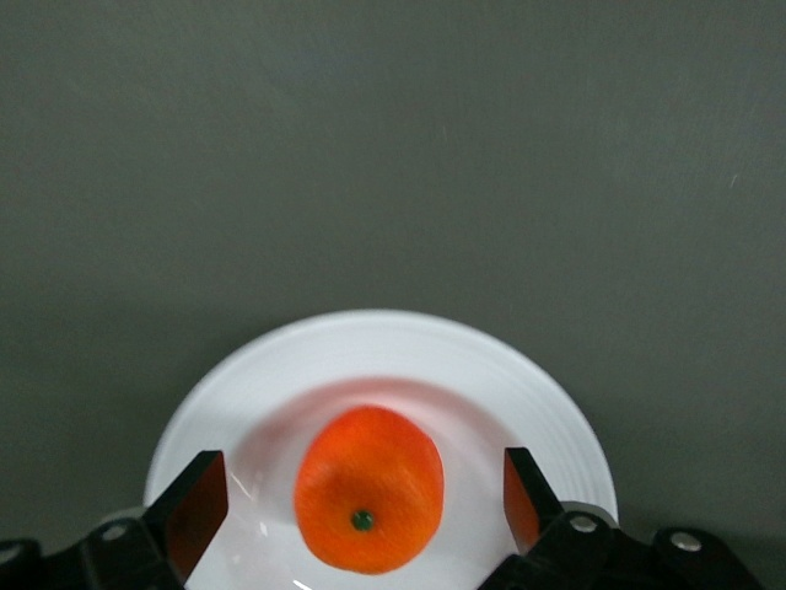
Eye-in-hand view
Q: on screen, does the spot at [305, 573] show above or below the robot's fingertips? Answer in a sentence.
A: In the picture, the spot at [305, 573] is below the robot's fingertips.
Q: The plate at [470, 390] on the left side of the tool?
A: nope
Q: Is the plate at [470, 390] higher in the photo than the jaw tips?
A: Yep.
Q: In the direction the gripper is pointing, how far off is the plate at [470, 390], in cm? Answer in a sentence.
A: The plate at [470, 390] lies ahead of the gripper tips, along the gripper axis, by 6.3 cm.
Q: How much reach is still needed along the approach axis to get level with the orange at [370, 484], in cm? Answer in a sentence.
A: Along the tool axis, the orange at [370, 484] sits beyond the tool tip by 2.4 cm.
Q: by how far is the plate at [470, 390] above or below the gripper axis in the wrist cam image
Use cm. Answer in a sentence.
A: Measured in the wrist cam image, the plate at [470, 390]'s vertical distance from the end effector's aim line is 1.4 cm up.
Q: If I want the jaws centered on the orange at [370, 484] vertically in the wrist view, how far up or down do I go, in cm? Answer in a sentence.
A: The gripper's vertical error to the orange at [370, 484], expressed in its own frame, is 1.4 cm down.
